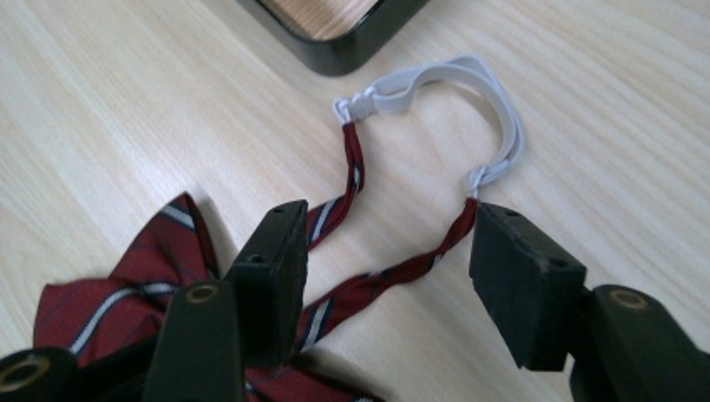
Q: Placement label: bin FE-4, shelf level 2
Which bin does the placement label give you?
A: The label gives bin FE-4.
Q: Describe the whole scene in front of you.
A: A dark red fabric bow tie with pale and dark stripes lies on a pale wood-grain surface, its twisted bands joined by a loop of white elastic. My two black gripper fingers reach in from the lower part of the view. At the top edge, part of a black-rimmed item with a wood-look inside is visible.
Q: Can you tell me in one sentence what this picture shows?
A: A dark red striped bow tie with a white elastic strap lies on a light wooden surface, with two black gripper fingers in front of it.
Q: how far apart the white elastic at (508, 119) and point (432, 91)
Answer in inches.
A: about 1.4 in
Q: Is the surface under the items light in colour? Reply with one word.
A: Yes
